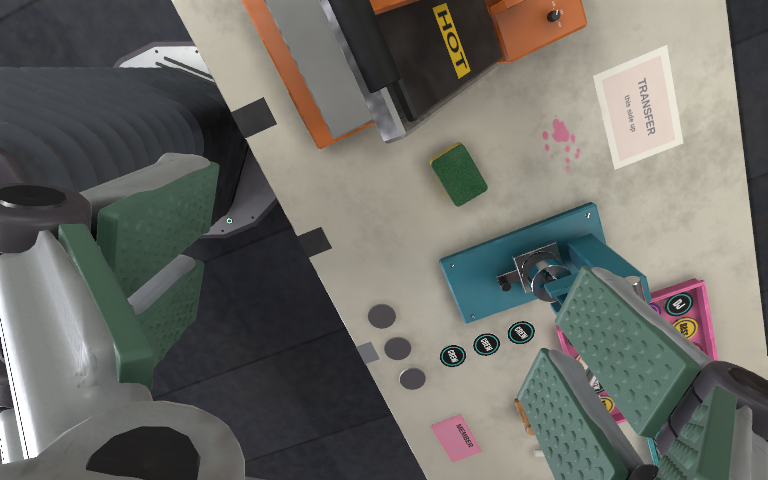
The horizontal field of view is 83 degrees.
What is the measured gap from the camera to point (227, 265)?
1726 millimetres

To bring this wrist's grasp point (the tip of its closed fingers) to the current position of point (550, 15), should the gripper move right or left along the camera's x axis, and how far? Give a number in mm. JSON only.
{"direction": "right", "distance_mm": 228}

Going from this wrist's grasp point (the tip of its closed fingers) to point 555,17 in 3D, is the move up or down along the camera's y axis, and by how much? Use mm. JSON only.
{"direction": "up", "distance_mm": 320}

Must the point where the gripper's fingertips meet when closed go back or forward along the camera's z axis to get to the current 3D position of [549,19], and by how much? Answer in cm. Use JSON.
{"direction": "forward", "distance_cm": 47.3}

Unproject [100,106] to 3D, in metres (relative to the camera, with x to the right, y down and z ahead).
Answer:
(-0.454, -0.214, 0.695)

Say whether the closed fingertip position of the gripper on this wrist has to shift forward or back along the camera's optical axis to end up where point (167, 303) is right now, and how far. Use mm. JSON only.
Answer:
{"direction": "back", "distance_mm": 21}

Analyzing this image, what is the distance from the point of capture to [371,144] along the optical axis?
757mm

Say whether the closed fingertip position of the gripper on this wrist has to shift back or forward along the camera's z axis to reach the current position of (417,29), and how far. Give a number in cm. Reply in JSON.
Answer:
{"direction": "forward", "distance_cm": 26.5}

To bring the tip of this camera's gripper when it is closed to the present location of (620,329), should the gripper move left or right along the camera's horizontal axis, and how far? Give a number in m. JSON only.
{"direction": "right", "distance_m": 0.057}

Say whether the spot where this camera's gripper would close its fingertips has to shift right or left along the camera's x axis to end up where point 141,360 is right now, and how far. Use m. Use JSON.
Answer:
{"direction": "left", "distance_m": 0.027}

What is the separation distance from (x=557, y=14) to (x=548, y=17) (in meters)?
0.014

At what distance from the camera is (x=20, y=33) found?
1418mm

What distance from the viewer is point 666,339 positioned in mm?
93

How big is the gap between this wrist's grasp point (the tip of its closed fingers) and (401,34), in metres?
0.314

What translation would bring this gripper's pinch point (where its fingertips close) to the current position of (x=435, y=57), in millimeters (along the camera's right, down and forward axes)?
(49, -190, 283)

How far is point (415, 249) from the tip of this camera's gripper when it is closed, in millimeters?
705

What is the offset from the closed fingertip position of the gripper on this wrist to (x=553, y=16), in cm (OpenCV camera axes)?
(23.1, -32.1, 46.3)

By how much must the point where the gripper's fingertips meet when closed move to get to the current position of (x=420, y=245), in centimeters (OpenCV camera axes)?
(7.0, -0.6, 69.9)
